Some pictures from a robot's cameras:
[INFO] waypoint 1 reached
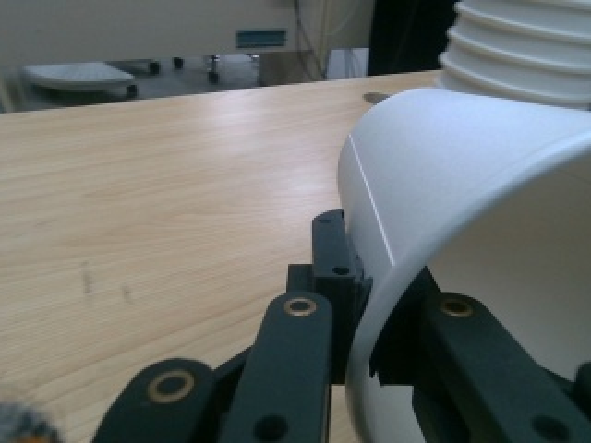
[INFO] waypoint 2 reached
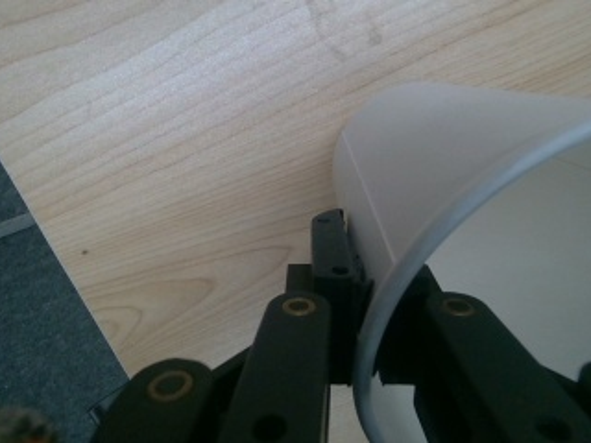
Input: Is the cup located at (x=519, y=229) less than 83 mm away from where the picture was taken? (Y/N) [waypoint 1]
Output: N
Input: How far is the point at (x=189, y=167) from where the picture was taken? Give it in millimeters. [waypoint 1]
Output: 376 mm from the camera.
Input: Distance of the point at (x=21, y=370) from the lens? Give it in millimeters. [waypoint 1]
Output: It's about 208 mm away.
